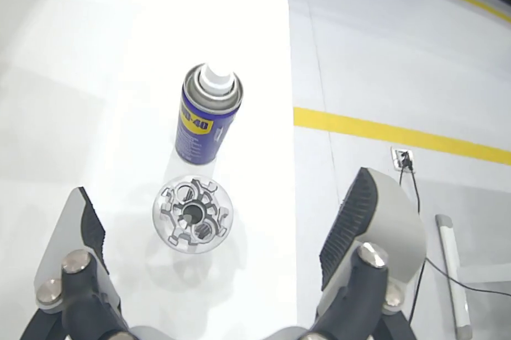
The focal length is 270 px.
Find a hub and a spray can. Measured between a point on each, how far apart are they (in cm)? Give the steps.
Hub: at (192, 218), depth ≈ 19.4 cm
Spray can: at (208, 115), depth ≈ 19.1 cm
Offset in the image plane ≈ 7.4 cm
Depth offset = 19.4 - 19.1 = 0.3 cm
Total distance = √(offset in the image plane² + depth offset²) = √(7.4² + 0.3²) = 7.4 cm
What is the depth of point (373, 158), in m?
1.106
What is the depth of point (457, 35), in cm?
179.4
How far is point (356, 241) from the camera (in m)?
0.082
